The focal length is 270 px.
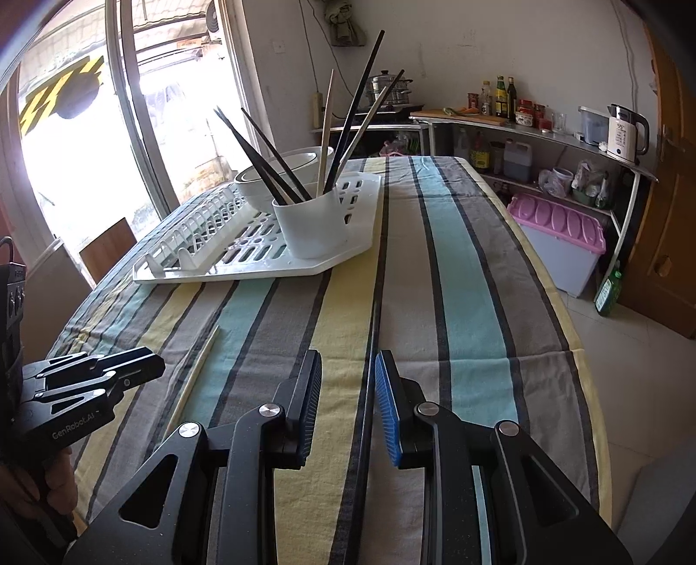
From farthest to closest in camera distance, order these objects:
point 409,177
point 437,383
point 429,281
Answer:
point 409,177 → point 429,281 → point 437,383

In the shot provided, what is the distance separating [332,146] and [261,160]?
1519 millimetres

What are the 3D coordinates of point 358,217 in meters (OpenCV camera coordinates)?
(0.015, -0.089, 0.316)

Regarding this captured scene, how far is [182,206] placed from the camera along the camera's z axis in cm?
61.6

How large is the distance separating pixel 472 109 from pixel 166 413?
1537mm

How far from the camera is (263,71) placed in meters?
1.02

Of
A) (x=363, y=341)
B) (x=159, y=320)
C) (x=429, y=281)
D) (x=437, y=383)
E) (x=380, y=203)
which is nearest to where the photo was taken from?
(x=437, y=383)

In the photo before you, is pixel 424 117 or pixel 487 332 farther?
pixel 424 117

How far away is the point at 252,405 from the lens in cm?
16.9

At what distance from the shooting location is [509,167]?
1.13 m

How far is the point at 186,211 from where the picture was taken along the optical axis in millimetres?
565

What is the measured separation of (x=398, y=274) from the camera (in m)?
0.25

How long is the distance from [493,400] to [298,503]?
13.4 cm

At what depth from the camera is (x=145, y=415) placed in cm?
16.4

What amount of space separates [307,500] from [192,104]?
258.5cm

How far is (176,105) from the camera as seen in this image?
4.864ft

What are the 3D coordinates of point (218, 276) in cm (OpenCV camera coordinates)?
(-14.1, -1.7, 27.3)

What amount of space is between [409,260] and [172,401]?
255 mm

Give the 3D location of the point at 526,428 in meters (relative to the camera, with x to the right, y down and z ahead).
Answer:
(0.111, 0.084, 0.121)

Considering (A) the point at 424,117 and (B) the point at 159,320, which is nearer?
(B) the point at 159,320

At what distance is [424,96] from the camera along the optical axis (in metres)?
1.28

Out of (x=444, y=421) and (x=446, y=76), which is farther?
(x=446, y=76)

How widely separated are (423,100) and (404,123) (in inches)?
18.55
